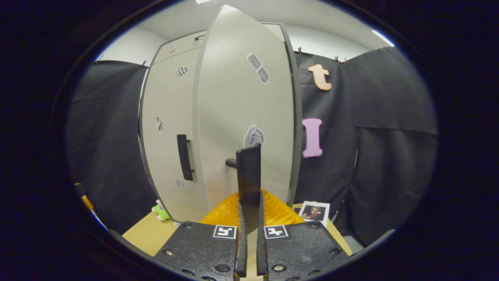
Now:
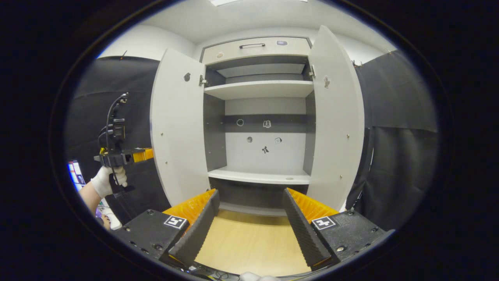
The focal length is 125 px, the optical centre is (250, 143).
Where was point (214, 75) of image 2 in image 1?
hidden
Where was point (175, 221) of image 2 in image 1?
on the gripper
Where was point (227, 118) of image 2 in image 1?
hidden
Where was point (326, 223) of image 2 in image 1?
on the gripper
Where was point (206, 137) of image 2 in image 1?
hidden
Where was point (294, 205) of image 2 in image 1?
on the gripper
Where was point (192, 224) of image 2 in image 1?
on the gripper
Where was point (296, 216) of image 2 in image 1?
on the gripper
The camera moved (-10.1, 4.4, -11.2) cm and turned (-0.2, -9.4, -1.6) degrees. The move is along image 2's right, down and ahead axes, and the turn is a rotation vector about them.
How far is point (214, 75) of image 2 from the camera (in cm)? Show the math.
Same point in image 1: hidden, so can't triangulate
Depth ≈ 56.8 cm
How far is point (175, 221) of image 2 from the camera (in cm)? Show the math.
Same point in image 1: it moves with the camera, so can't triangulate
Depth ≈ 6.2 cm
